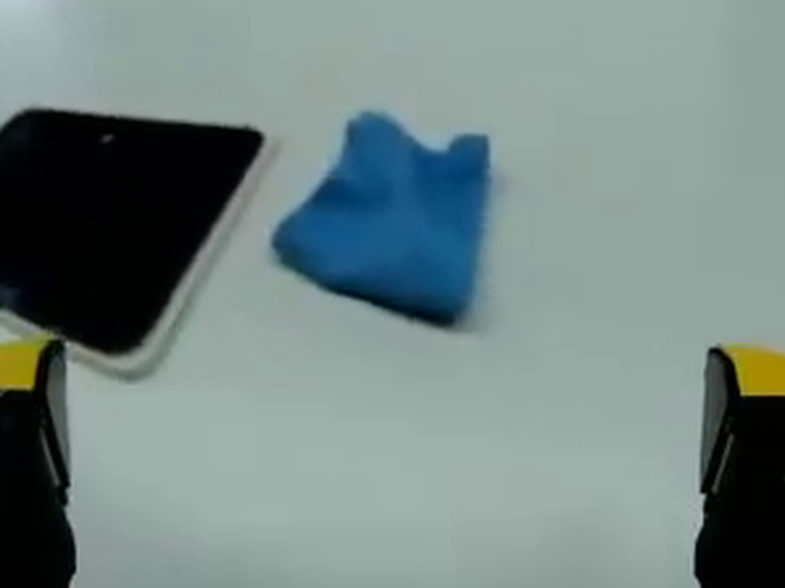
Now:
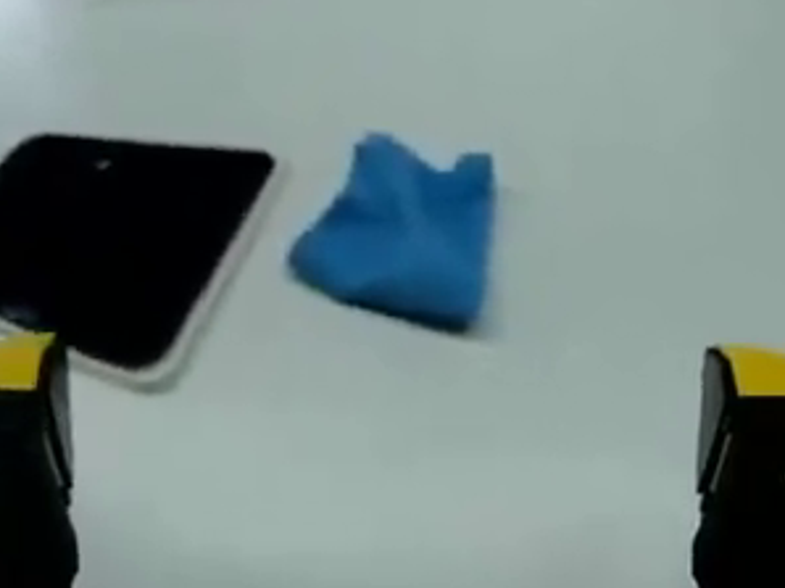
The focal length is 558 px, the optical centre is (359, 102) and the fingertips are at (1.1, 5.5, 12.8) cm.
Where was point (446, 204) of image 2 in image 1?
[439, 187]
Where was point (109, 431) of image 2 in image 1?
[89, 417]
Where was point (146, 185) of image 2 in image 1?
[135, 162]
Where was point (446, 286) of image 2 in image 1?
[436, 273]
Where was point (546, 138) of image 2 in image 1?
[542, 120]
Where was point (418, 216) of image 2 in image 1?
[409, 200]
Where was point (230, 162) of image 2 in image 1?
[219, 138]
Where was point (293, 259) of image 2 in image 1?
[279, 243]
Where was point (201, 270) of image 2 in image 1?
[185, 251]
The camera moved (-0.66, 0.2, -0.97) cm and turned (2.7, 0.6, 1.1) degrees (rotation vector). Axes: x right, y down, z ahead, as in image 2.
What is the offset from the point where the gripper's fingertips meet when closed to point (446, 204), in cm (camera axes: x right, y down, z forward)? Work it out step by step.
Same point in image 1: (439, 187)
Lens distortion: too large to triangulate
Depth ~ 26.0 cm
Right of the camera = (x - centre x) * depth / focal length = (446 - 359) * 26.0 / 558 = 4.1 cm
Down from the camera = (y - centre y) * depth / focal length = (204 - 102) * 26.0 / 558 = 4.8 cm
From the fingertips = (right, down, depth) - fingertips = (4.1, 4.8, 26.0) - (1.1, 5.5, 12.8) = (3.0, -0.7, 13.2) cm
Would the fingertips close on that exact spot? no
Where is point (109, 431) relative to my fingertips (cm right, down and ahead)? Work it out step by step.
Same point in image 1: (89, 417)
Lens distortion: too large to triangulate
Depth ~ 18.5 cm
Right of the camera ~ -10.4 cm
Down from the camera ~ 13.6 cm
From the fingertips = (right, down, depth) - fingertips = (-10.4, 13.6, 18.5) - (1.1, 5.5, 12.8) = (-11.5, 8.1, 5.7) cm
Would the fingertips close on that exact spot? no
